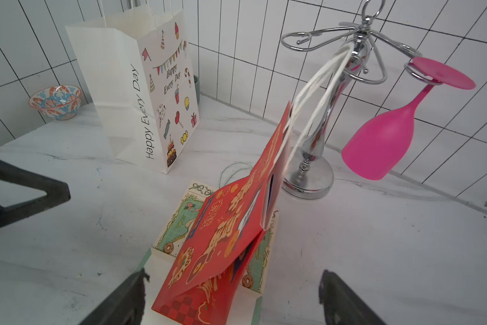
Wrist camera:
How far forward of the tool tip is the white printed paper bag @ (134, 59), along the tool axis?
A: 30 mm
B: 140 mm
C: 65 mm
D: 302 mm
D
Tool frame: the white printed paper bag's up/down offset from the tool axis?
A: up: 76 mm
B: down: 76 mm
A
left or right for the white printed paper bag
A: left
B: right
A
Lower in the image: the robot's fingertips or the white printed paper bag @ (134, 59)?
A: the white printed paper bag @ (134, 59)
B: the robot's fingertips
B
